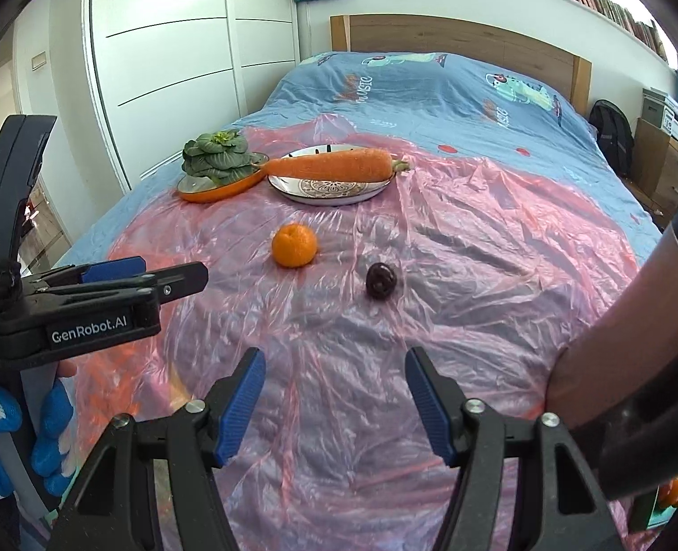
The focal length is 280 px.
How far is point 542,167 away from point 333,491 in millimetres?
692

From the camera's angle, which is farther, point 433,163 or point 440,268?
point 433,163

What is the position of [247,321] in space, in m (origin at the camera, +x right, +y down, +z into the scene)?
(-0.077, 0.039, 0.221)

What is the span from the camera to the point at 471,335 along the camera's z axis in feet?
0.638

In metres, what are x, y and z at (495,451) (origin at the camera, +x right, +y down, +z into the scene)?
(0.041, 0.045, 0.051)

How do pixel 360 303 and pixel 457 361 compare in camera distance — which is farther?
pixel 360 303

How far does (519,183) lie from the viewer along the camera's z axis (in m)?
0.366

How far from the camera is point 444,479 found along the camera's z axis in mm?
124

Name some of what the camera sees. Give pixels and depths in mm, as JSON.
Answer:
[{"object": "bed", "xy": [432, 84], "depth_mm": 769}, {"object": "dark plum", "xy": [381, 281], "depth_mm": 220}]

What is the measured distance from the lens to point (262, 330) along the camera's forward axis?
213 millimetres

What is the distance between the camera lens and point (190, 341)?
0.205 m

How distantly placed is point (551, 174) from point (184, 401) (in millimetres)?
727

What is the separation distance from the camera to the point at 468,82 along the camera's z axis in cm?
74.9

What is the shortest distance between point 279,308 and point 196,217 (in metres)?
0.214

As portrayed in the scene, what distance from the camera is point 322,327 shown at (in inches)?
8.36

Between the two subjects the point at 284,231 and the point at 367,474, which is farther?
the point at 284,231

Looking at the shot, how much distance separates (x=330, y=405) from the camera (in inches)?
6.75

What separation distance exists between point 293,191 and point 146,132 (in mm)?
860
